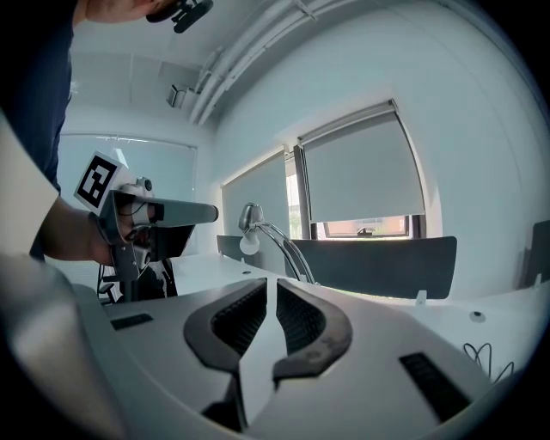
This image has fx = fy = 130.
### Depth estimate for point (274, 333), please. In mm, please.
342mm

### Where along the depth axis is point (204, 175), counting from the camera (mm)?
1743mm

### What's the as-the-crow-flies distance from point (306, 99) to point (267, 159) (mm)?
604mm

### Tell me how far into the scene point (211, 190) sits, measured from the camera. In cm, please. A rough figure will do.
181cm

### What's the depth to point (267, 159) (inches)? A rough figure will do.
46in

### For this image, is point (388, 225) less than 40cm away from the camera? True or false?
false

